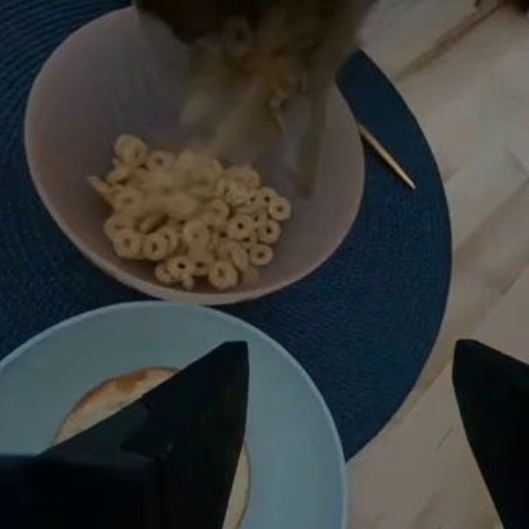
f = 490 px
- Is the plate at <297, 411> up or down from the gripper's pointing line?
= down
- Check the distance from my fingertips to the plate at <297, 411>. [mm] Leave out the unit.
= 175
